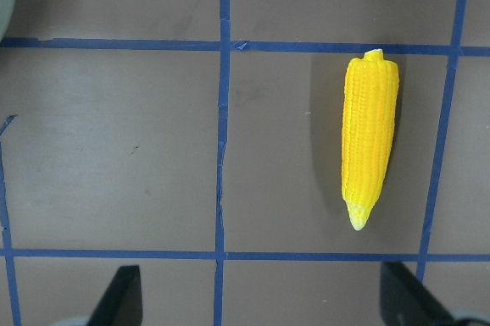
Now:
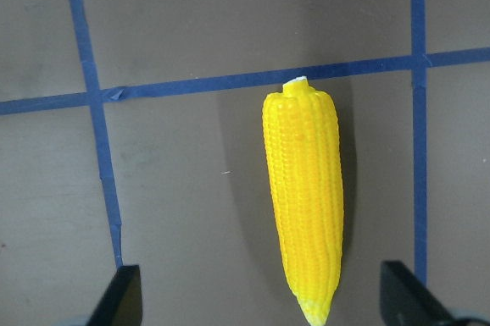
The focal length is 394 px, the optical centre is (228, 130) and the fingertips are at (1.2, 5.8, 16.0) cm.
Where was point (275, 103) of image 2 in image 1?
[361, 64]
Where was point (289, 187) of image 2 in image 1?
[361, 122]
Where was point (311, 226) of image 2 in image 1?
[372, 151]
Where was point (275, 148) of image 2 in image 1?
[355, 94]
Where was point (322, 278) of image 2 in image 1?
[371, 189]
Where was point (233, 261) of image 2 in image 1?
[302, 177]
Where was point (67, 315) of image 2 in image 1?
[176, 205]
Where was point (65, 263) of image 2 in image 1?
[181, 166]
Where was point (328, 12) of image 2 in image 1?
[398, 7]
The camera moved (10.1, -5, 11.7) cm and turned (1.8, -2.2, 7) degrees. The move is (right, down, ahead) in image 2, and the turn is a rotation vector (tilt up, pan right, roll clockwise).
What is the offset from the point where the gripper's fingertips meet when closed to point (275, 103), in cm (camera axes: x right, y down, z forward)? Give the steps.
Same point in image 1: (361, 64)
Lens distortion: small
With the camera's turn undone = (361, 64) rotated by (-1.8, 2.2, -7) degrees = (369, 59)
Shift in x = 369 - 275 = 94 px
Pixels from centre = 369 - 228 = 141 px
Depth = (focal length × move right - pixels from centre × move ahead) / shift = (394 × 10.1 - 141 × 11.7) / 94 = (3979.4 - 1649.7) / 94 = 2329.7 / 94 = 24.8 cm
Right of the camera = (x - centre x) × depth / focal length = (275 - 228) × 24.8 / 394 = 3.0 cm
Down from the camera = (y - centre y) × depth / focal length = (103 - 130) × 24.8 / 394 = -1.7 cm
Offset = (right, down, depth) - fingertips = (3.0, -1.7, 24.8) - (1.2, 5.8, 16.0) = (1.8, -7.5, 8.8) cm
Between the fingers? no
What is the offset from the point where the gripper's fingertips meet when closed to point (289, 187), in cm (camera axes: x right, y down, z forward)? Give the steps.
Same point in image 1: (361, 122)
Lens distortion: small
With the camera's turn undone = (361, 122) rotated by (-1.8, 2.2, -7) degrees = (377, 117)
Shift in x = 377 - 289 = 88 px
Pixels from centre = 377 - 228 = 149 px
Depth = (focal length × move right - pixels from centre × move ahead) / shift = (394 × 10.1 - 149 × 11.7) / 88 = (3979.4 - 1743.3) / 88 = 2236.1 / 88 = 25.4 cm
Right of the camera = (x - centre x) × depth / focal length = (289 - 228) × 25.4 / 394 = 3.9 cm
Down from the camera = (y - centre y) × depth / focal length = (187 - 130) × 25.4 / 394 = 3.7 cm
Offset = (right, down, depth) - fingertips = (3.9, 3.7, 25.4) - (1.2, 5.8, 16.0) = (2.7, -2.1, 9.4) cm
Between the fingers? no
